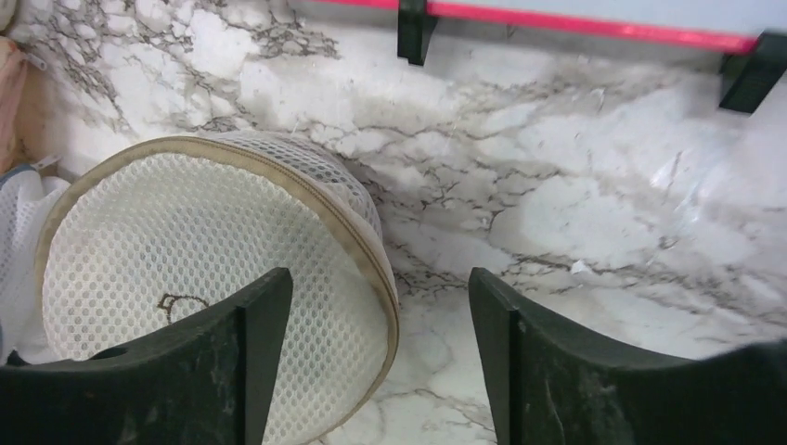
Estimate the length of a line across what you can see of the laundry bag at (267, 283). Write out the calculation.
Physical size ≈ 15.6 cm
Opposite edges: (60, 197), (397, 338)
Size in the image = √((397 - 60)² + (338 - 197)²) = 365 px
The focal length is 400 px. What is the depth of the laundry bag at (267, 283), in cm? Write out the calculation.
Depth = focal length × physical size / size in the image = 400 × 15.6 / 365 = 17.1 cm
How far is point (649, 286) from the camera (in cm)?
20.5
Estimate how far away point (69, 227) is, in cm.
17.4
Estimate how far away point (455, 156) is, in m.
0.232
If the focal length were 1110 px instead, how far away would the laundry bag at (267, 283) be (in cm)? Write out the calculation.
Depth = focal length × physical size / size in the image = 1110 × 15.6 / 365 = 47.4 cm
